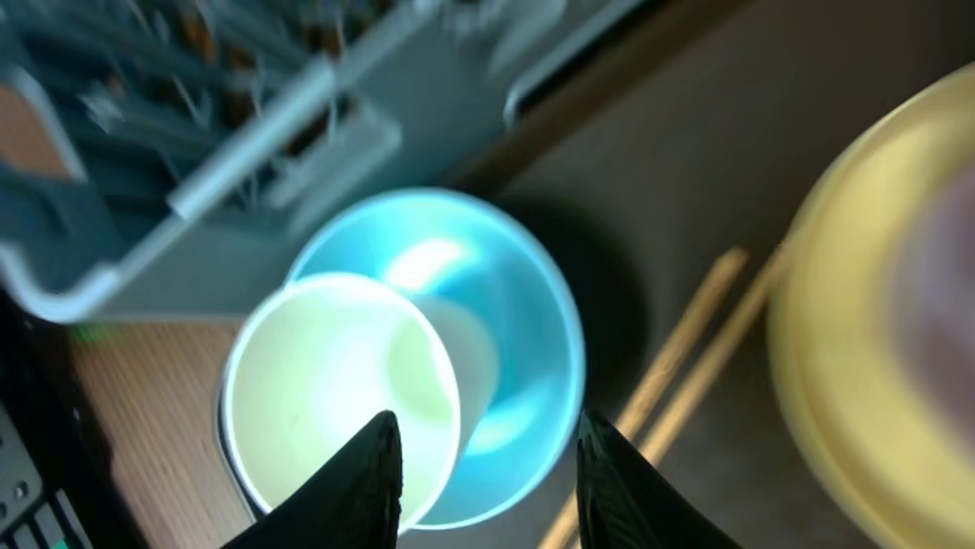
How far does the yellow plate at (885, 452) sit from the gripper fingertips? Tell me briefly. My estimate: 171 millimetres.
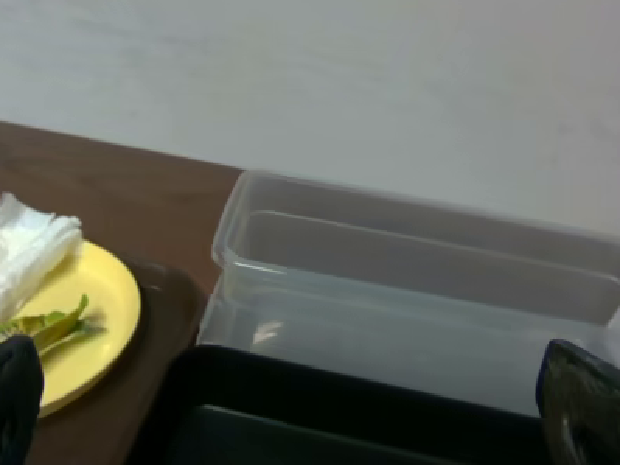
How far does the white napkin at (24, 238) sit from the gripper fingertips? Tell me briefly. My estimate: 342 millimetres.
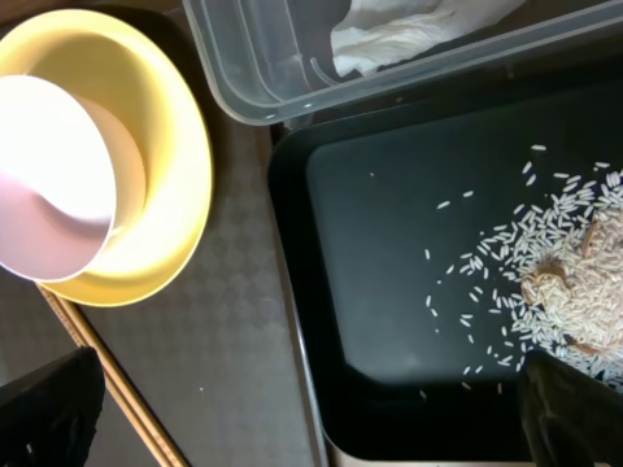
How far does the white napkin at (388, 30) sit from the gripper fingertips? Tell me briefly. My estimate: 173 millimetres.
